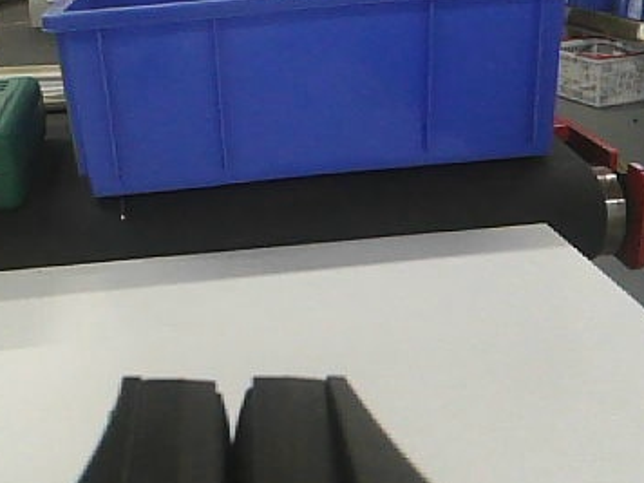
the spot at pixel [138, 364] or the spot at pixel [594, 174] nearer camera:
the spot at pixel [138, 364]
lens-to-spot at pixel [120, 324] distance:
26.1 inches
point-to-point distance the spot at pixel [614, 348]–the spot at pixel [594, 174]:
11.0 inches
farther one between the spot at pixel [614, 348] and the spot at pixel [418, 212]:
the spot at pixel [418, 212]
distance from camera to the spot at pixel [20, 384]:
23.1 inches
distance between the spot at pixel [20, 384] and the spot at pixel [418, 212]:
15.2 inches
